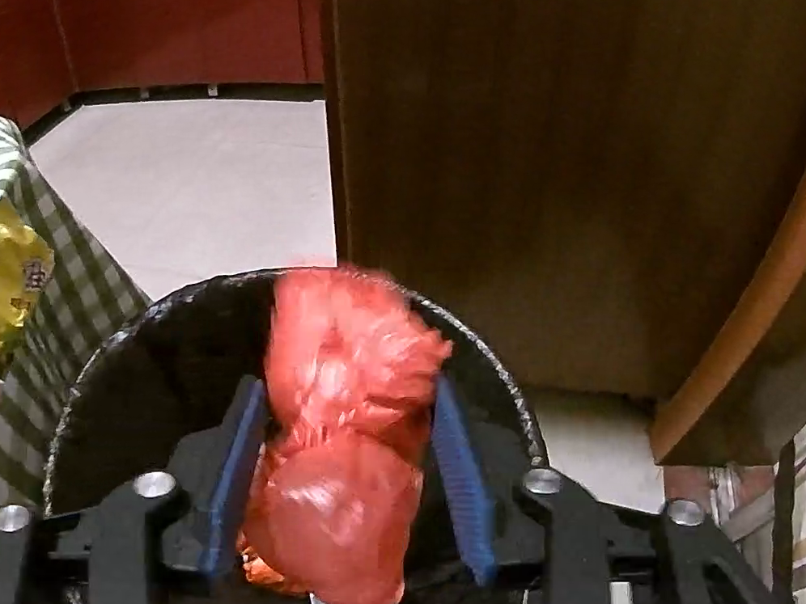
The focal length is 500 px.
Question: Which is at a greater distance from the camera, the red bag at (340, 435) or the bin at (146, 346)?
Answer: I think the bin.

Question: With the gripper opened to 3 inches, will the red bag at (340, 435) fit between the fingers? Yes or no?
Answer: Yes.

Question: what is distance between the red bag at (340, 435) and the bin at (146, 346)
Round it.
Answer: Straight line: 17 centimetres.

